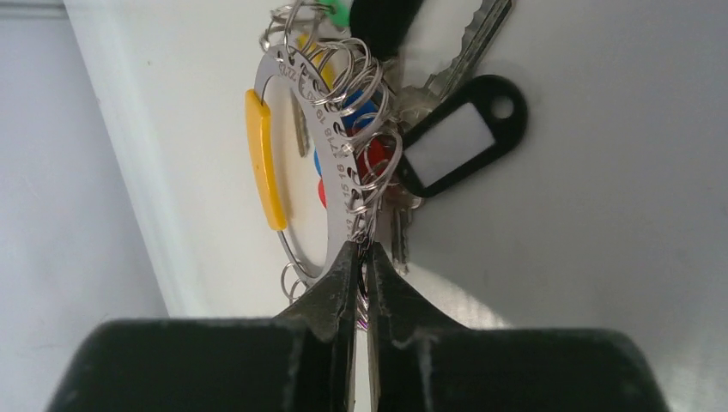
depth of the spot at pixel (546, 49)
88mm
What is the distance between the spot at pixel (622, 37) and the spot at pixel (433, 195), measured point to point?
62mm
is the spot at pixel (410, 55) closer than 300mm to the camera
Yes
